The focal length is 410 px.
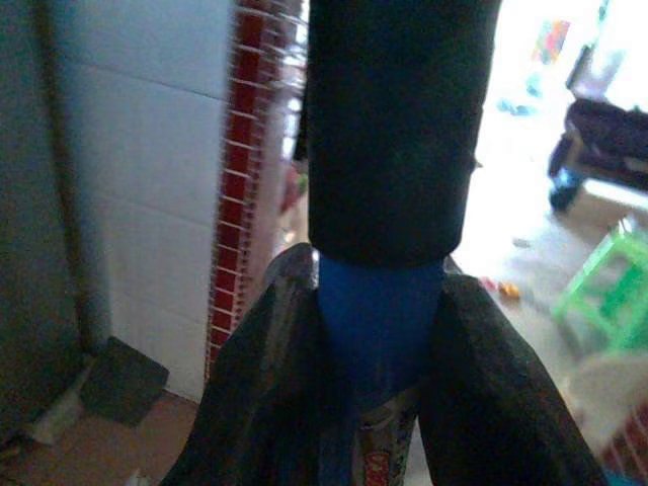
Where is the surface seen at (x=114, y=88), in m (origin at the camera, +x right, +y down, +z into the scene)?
(-0.369, -0.260, 0.705)

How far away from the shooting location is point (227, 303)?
79.9 cm

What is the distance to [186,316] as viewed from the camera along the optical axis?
858 millimetres

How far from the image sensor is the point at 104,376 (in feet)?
2.971

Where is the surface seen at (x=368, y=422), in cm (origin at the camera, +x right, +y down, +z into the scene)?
(0.7, 3.4, 7.5)

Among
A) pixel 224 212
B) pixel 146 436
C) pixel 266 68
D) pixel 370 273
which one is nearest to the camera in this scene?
pixel 370 273

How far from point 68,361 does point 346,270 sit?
0.976 m

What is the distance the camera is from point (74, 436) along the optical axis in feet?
2.775

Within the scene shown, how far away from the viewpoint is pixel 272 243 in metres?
0.897

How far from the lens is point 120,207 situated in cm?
80.3

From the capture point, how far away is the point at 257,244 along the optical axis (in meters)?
0.780

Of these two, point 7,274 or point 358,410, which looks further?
point 7,274

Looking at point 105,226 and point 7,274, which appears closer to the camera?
point 7,274

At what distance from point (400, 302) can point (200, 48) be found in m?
0.676

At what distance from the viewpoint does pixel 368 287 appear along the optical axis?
6.2 centimetres

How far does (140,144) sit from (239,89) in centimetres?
23.1

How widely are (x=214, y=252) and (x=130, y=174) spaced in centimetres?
21.6

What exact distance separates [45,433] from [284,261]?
992mm

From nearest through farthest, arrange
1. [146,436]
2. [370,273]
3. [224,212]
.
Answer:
[370,273], [224,212], [146,436]

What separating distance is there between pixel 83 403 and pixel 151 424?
14.9 cm

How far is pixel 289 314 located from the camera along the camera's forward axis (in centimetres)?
6.3

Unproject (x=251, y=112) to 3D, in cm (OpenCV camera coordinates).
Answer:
(-11.9, -19.8, 64.2)
